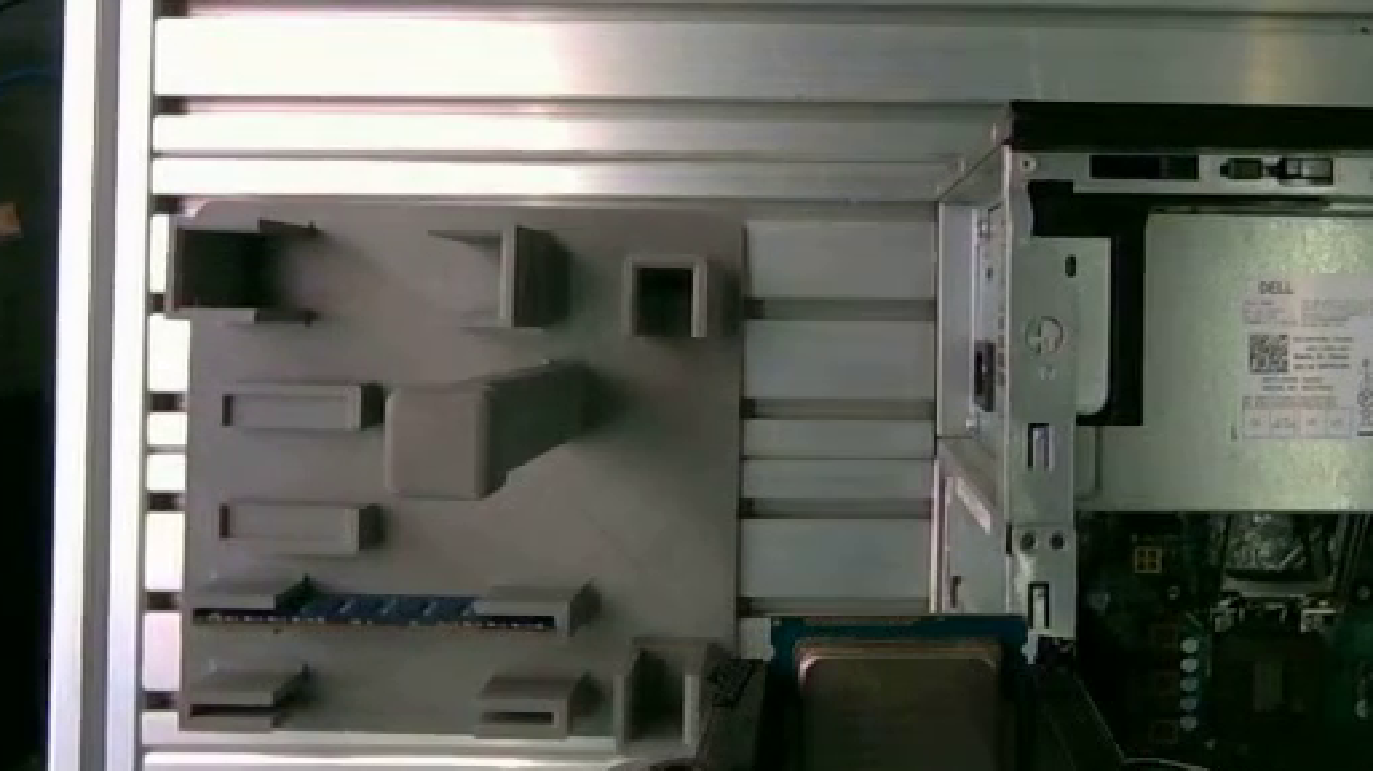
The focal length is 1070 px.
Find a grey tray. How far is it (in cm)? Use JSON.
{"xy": [440, 464], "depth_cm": 27.9}
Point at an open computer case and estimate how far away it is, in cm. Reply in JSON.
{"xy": [1320, 357], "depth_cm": 26.9}
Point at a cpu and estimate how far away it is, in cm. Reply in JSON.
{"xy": [897, 750], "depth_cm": 15.0}
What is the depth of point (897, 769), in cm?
15.0
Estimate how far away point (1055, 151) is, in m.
0.259
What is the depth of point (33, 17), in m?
1.284
